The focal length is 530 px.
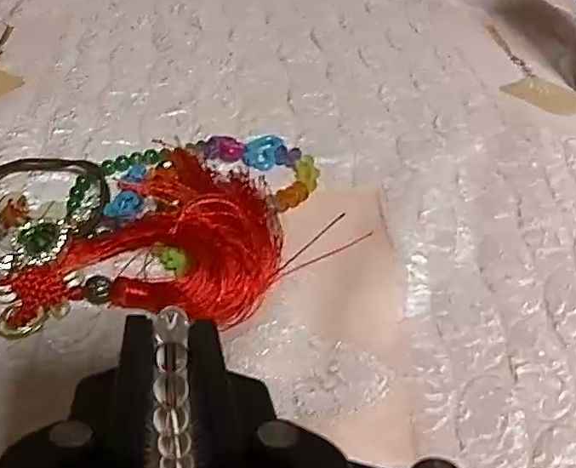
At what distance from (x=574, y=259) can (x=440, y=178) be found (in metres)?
0.08

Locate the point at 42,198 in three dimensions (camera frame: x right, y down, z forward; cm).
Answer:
(-11.8, -1.7, 23.3)

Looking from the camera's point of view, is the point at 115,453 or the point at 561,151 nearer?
the point at 115,453

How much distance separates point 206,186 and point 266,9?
20.8cm

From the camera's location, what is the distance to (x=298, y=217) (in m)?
0.23

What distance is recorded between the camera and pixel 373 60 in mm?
321

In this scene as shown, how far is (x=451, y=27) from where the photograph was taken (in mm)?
360

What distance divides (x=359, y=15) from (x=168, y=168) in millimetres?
224

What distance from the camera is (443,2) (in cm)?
38.6

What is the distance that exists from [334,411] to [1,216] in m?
0.17

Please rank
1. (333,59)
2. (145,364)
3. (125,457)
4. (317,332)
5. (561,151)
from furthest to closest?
(333,59) → (561,151) → (317,332) → (145,364) → (125,457)

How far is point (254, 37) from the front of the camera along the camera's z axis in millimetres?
336

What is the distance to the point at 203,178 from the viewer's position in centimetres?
21.9

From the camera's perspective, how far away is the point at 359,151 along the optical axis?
264 mm

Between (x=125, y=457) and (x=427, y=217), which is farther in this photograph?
(x=427, y=217)

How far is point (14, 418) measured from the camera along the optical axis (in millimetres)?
163

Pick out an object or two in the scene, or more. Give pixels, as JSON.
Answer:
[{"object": "clear bead string", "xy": [170, 408]}]

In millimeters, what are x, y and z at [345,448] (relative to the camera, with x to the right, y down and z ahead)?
(22, 73, 169)
